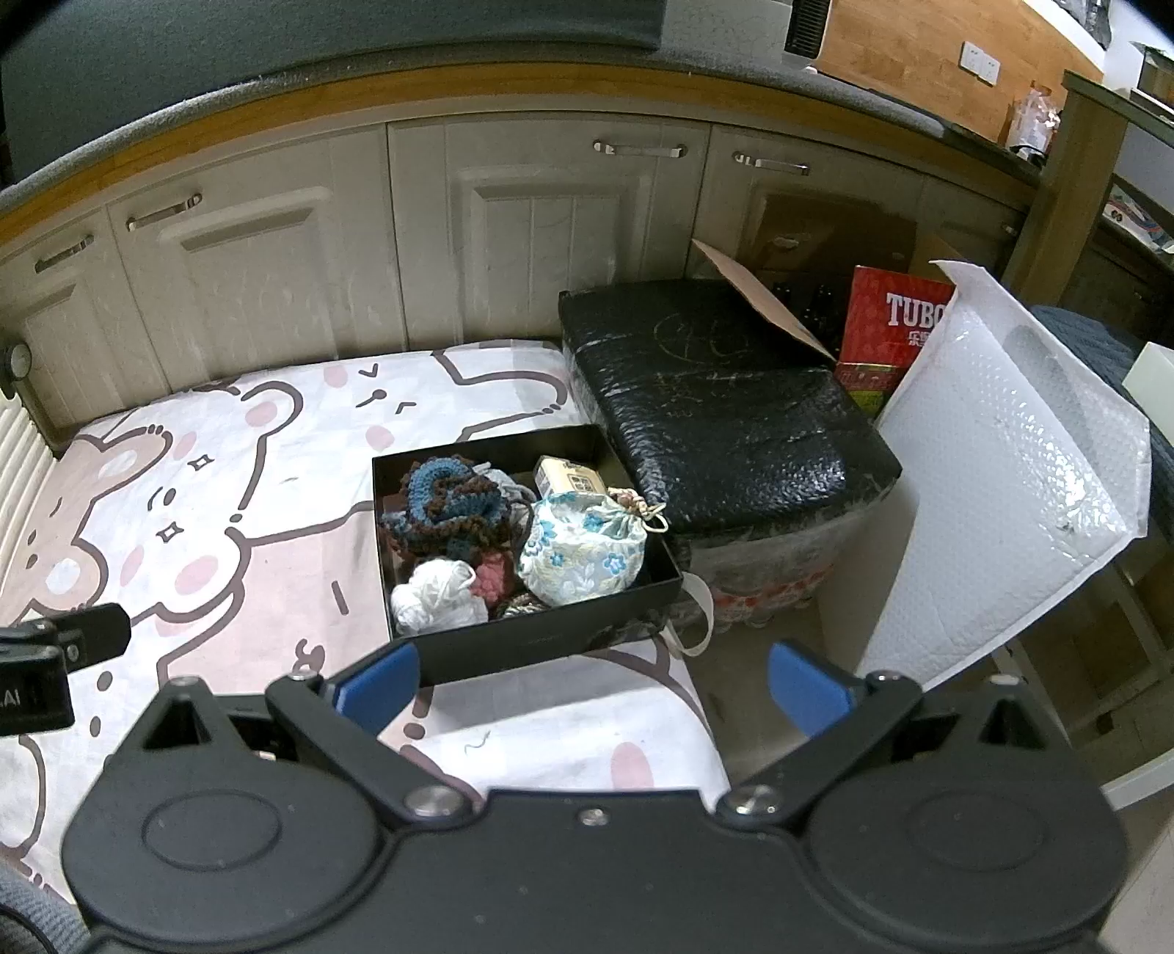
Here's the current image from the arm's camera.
compared to the red carton at x=892, y=331, the black open box at x=529, y=643 is more to the left in this shot.
In order to be centred horizontally, the white bubble mailer would have to be shifted to the left.
Carrying the floral drawstring pouch to the red carton at x=892, y=331 means a horizontal move to the right in the frame.
To place the black wrapped block at x=720, y=397 at the white bubble mailer, the robot would have to move it horizontally to the right in the image.
Vertical direction in the photo, the black wrapped block at x=720, y=397 to the floral drawstring pouch: down.
Vertical direction of the red carton at x=892, y=331 from the white bubble mailer in the frame: up
The answer for where the black wrapped block at x=720, y=397 is vertically in the image relative to the black open box at x=529, y=643 is up.
